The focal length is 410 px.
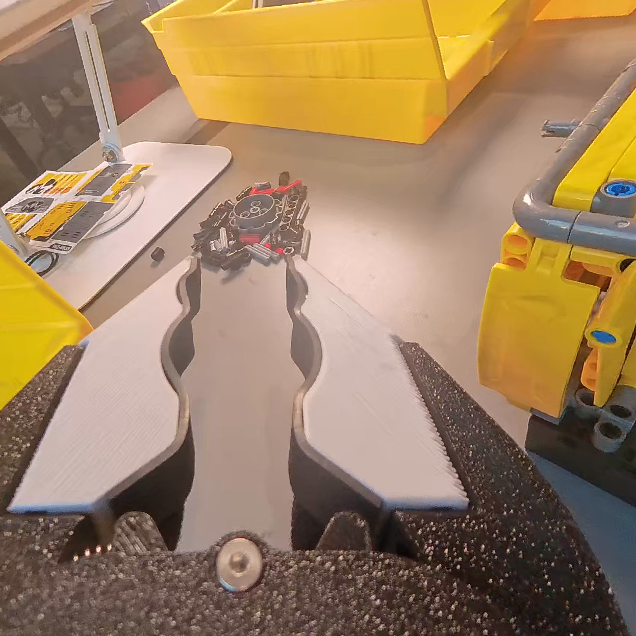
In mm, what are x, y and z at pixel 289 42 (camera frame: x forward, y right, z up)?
(301, -25, 208)

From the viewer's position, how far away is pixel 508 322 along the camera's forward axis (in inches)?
5.10

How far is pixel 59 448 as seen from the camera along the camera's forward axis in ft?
0.212

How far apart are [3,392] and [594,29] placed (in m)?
0.537

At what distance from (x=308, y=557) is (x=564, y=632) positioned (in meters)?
0.031

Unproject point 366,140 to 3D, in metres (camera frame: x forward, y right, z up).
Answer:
(0.341, 0.035, 0.146)

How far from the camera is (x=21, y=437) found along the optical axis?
6.5 cm

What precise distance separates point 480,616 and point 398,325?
6.81 inches

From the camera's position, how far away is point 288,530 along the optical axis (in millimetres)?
167

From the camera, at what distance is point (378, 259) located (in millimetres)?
254

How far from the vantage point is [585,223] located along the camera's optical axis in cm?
10.4

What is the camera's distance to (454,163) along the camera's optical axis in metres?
0.301

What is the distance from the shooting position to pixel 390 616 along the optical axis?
0.051m

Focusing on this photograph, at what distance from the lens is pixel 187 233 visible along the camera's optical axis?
305mm

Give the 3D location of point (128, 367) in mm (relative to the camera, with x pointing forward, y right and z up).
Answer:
(82, -41, -10)
